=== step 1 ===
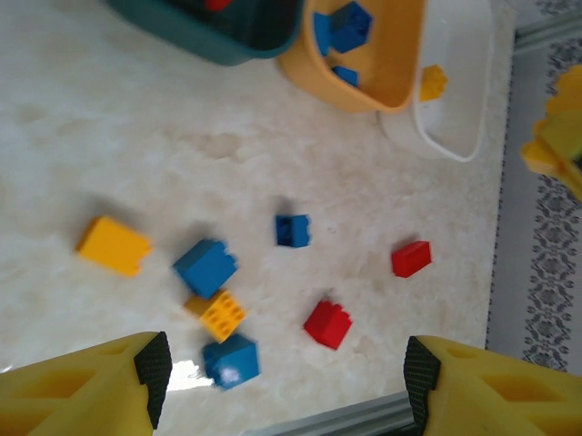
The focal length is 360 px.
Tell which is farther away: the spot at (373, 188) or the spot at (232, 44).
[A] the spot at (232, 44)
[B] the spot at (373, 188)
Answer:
B
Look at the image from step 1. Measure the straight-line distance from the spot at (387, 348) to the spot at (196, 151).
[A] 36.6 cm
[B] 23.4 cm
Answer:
A
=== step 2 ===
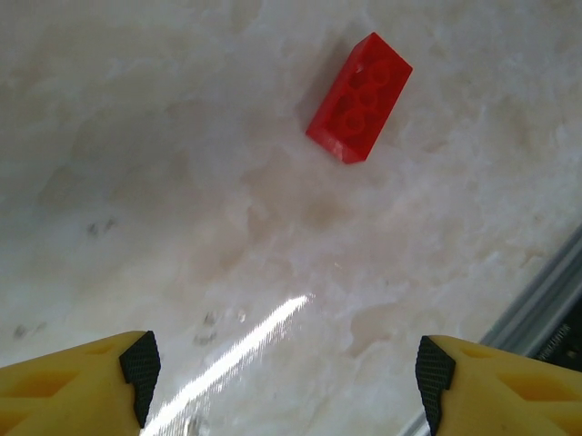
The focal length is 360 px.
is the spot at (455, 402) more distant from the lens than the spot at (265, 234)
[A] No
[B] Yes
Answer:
A
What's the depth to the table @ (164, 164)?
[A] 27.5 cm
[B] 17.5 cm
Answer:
B
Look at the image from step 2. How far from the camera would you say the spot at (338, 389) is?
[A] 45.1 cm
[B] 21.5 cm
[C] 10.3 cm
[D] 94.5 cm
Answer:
B
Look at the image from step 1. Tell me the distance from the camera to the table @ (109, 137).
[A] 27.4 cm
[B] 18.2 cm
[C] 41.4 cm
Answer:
A
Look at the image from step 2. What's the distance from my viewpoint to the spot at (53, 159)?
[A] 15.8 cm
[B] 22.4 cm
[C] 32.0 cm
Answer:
A
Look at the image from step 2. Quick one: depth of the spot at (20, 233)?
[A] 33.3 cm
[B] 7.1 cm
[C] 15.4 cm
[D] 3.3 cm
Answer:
C
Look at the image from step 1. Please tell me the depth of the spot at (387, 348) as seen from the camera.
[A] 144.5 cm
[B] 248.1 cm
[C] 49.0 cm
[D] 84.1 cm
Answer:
C
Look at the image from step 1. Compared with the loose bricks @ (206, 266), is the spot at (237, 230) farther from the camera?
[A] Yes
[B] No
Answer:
A
